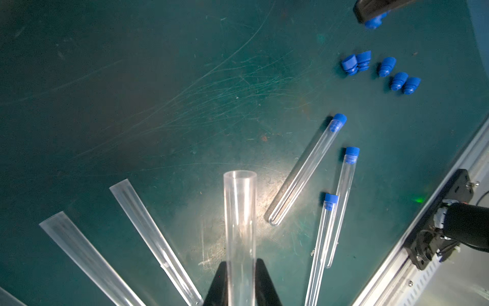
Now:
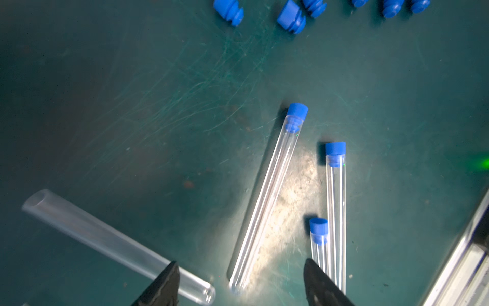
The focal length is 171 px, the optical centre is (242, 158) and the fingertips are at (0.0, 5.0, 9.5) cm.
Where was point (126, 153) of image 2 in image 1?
[235, 100]
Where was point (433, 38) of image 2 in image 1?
[409, 112]
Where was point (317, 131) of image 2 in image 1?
[343, 138]
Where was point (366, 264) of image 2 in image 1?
[347, 238]
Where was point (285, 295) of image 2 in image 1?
[297, 242]
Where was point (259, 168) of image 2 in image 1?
[306, 147]
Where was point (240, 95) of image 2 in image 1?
[310, 95]
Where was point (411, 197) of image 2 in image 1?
[380, 202]
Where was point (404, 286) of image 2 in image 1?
[364, 262]
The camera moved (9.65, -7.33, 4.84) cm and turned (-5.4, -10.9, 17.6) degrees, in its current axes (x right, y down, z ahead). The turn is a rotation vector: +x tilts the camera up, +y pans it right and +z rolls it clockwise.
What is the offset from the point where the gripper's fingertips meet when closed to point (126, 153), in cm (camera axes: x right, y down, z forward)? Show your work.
Same point in image 1: (235, 100)
Lens distortion: small
Corrected for the turn = (235, 100) rotated by (5.4, 10.9, -17.6) degrees = (247, 82)
Disparity in x = 247 - 126 = 121 px
Pixels from centre = 247 - 242 = 5 px
Depth = (focal length · move right - pixels from centre · move ahead) / disparity = (171 · 9.65 - 5 · 4.84) / 121 = (1650.15 - 24.2) / 121 = 1625.95 / 121 = 13.4 cm
Right of the camera = (x - centre x) · depth / focal length = (126 - 242) · 13.4 / 171 = -9.1 cm
Down from the camera = (y - centre y) · depth / focal length = (153 - 158) · 13.4 / 171 = -0.4 cm
From the fingertips = (right, down, depth) - fingertips = (-9.1, -0.4, 13.4) - (0.0, 5.0, 9.5) = (-9.1, -5.4, 3.9) cm
Between the fingers? no
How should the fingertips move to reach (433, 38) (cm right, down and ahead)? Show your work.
Same point in image 1: (409, 112)
Lens distortion: small
Corrected for the turn = (409, 112) rotated by (5.4, 10.9, -17.6) degrees = (466, 10)
Disparity in x = 466 - 433 = 33 px
Pixels from centre = 466 - 242 = 224 px
Depth = (focal length · move right - pixels from centre · move ahead) / disparity = (171 · 9.65 - 224 · 4.84) / 33 = (1650.15 - 1084.16) / 33 = 565.99 / 33 = 17.2 cm
Right of the camera ≈ 19.2 cm
Down from the camera ≈ -11.3 cm
From the fingertips = (right, down, depth) - fingertips = (19.2, -11.3, 17.2) - (0.0, 5.0, 9.5) = (19.2, -16.3, 7.7) cm
Between the fingers? no
